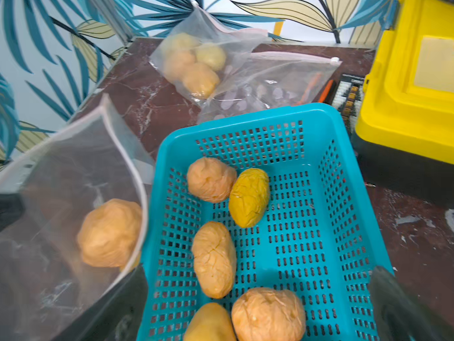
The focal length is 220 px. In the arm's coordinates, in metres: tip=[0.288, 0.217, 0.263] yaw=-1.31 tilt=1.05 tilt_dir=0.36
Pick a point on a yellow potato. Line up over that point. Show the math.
Yellow potato: at (210, 335)
Going straight down, the gripper lands at: (287, 297)
Error right in the image: about -0.086 m
Error up in the image: about -0.034 m
Image right, in the arm's axes = (cos(yaw), sin(yaw)) = (cos(-1.31), sin(-1.31)) = (0.258, -0.966)
Image up, in the arm's axes = (-sin(yaw), cos(yaw)) = (0.966, 0.258)
Move = error right * image right + error up * image up = -0.086 * (0.258, -0.966) + (-0.034) * (0.966, 0.258) = (-0.055, 0.074) m
New position = tip + move = (0.288, 0.217) + (-0.055, 0.074) = (0.233, 0.291) m
Distance to move = sqrt((-0.055)^2 + 0.074^2) = 0.092 m
Lined up already (within 0.02 m)? 0.092 >= 0.02, so no
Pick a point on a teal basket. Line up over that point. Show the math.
Teal basket: at (313, 248)
Going straight down, the gripper lands at: (287, 297)
Error right in the image: about 0.039 m
Error up in the image: about 0.059 m
Image right, in the arm's axes = (cos(yaw), sin(yaw)) = (cos(-1.31), sin(-1.31)) = (0.258, -0.966)
Image up, in the arm's axes = (-sin(yaw), cos(yaw)) = (0.966, 0.258)
Move = error right * image right + error up * image up = 0.039 * (0.258, -0.966) + 0.059 * (0.966, 0.258) = (0.067, -0.022) m
New position = tip + move = (0.288, 0.217) + (0.067, -0.022) = (0.355, 0.195) m
Distance to move = sqrt(0.067^2 + (-0.022)^2) = 0.071 m
Lined up already (within 0.02 m)? 0.071 >= 0.02, so no
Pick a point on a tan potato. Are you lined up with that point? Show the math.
Tan potato: at (212, 246)
Going straight down, the gripper lands at: (287, 297)
Error right in the image: about -0.094 m
Error up in the image: about 0.054 m
Image right, in the arm's axes = (cos(yaw), sin(yaw)) = (cos(-1.31), sin(-1.31)) = (0.258, -0.966)
Image up, in the arm's axes = (-sin(yaw), cos(yaw)) = (0.966, 0.258)
Move = error right * image right + error up * image up = -0.094 * (0.258, -0.966) + 0.054 * (0.966, 0.258) = (0.028, 0.105) m
New position = tip + move = (0.288, 0.217) + (0.028, 0.105) = (0.316, 0.322) m
Distance to move = sqrt(0.028^2 + 0.105^2) = 0.109 m
Lined up (within 0.02 m)? 0.109 >= 0.02, so no
